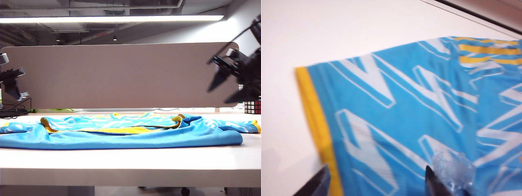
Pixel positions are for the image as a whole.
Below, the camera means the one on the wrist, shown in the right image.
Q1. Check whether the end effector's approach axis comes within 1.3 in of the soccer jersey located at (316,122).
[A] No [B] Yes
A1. [A]

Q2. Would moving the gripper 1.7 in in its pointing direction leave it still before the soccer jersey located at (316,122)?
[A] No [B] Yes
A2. [B]

